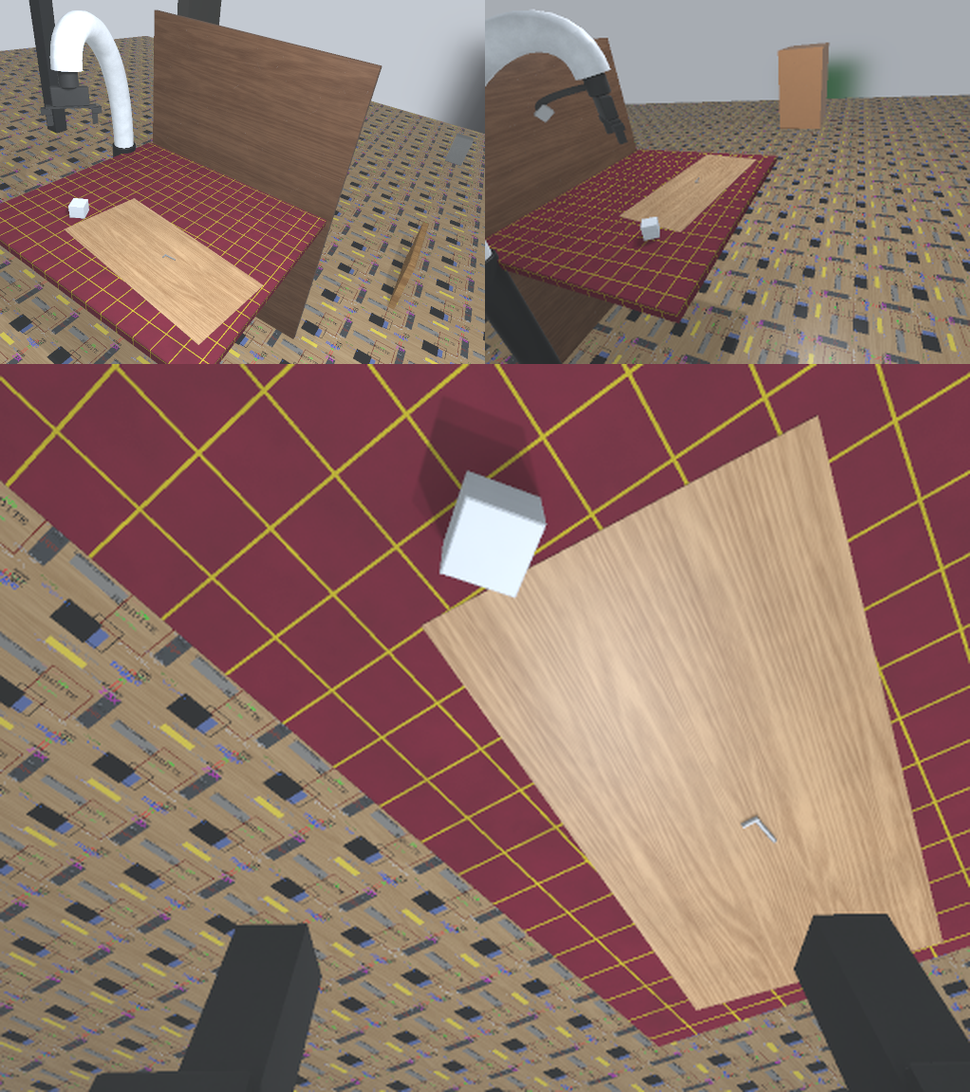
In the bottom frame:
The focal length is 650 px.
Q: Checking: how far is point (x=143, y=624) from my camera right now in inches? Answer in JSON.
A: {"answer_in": 45.2}
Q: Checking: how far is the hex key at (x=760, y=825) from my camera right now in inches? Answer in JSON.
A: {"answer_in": 20.0}
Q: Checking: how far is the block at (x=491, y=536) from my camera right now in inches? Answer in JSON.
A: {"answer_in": 12.8}
